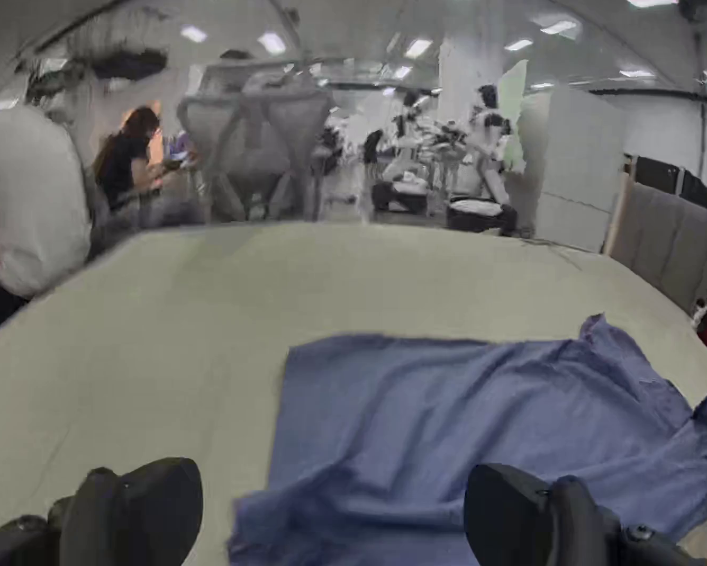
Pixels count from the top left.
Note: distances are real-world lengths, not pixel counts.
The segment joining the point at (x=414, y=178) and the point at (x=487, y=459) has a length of 387.5 centimetres.
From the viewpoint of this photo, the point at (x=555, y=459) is 22.1 centimetres away.
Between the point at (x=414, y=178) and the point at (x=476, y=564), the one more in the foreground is the point at (x=476, y=564).
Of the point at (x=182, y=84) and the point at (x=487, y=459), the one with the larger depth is the point at (x=182, y=84).
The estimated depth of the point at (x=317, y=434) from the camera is 25.5 centimetres.
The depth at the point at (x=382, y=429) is 26.0 centimetres.
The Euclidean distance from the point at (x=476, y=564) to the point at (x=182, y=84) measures 748.2 centimetres.
